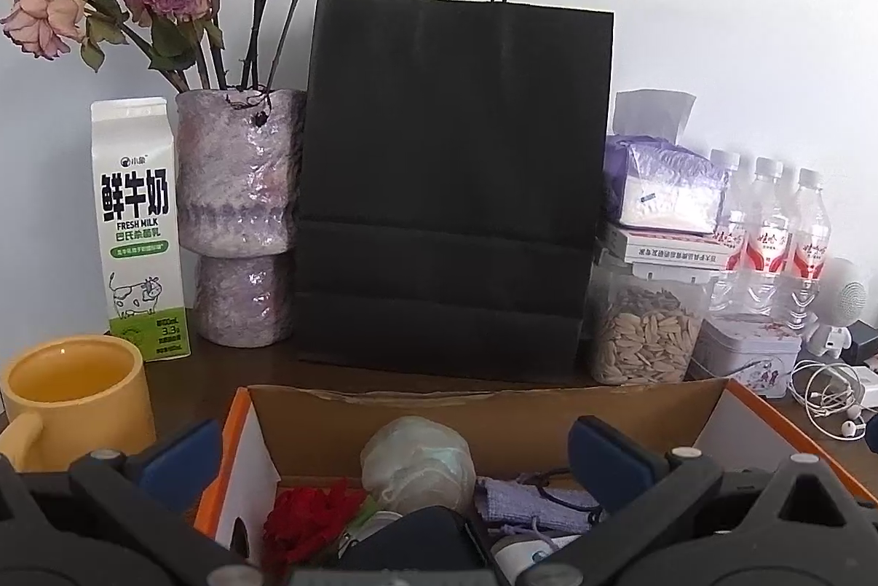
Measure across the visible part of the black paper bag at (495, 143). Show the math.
Real span ~ 24.8 cm
Endpoints: (303, 131), (603, 151)
Span in pixels = sqrt((603 - 303)**2 + (151 - 131)**2) = 301 px
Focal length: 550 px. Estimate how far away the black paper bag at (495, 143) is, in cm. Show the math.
Depth = focal length * real span / span in pixels = 550 * 24.8 / 301 = 45.3 cm
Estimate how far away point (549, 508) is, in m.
0.245
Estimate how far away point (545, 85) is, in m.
0.405
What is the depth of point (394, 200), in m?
0.450
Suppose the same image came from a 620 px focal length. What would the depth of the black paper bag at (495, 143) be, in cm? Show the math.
Depth = focal length * real span / span in pixels = 620 * 24.8 / 301 = 51.1 cm
